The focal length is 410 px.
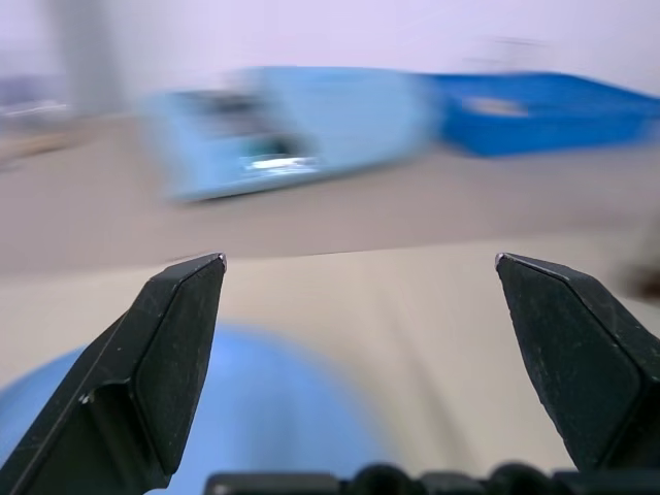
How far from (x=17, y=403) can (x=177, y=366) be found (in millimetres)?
183

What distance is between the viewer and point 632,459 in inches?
2.42

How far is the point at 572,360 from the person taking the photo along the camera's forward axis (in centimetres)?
7.3

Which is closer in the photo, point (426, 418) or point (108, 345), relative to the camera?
point (108, 345)

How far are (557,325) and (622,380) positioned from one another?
17 mm

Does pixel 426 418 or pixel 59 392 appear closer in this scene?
pixel 59 392

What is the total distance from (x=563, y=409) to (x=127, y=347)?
7.8cm

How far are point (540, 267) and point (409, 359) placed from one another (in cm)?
16.6

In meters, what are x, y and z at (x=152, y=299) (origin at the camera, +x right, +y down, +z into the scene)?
(-0.031, 0.009, 0.072)

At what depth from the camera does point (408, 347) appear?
0.25 m

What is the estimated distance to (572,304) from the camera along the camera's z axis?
7.4cm

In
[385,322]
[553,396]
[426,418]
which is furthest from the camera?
[385,322]

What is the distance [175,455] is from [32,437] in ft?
0.08

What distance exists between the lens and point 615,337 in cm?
6.4

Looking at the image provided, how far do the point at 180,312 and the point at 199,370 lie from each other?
1.6cm

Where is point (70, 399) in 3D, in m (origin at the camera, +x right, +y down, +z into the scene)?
(-0.036, 0.021, 0.056)

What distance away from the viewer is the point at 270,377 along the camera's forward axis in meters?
0.22

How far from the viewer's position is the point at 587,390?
6.9cm

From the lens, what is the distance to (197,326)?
0.08 metres

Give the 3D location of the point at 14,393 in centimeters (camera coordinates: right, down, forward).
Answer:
(-15.6, 7.2, 20.0)

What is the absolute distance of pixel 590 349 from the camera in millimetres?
69

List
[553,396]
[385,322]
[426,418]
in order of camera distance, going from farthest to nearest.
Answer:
[385,322] → [426,418] → [553,396]

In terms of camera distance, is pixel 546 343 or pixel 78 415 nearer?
pixel 78 415
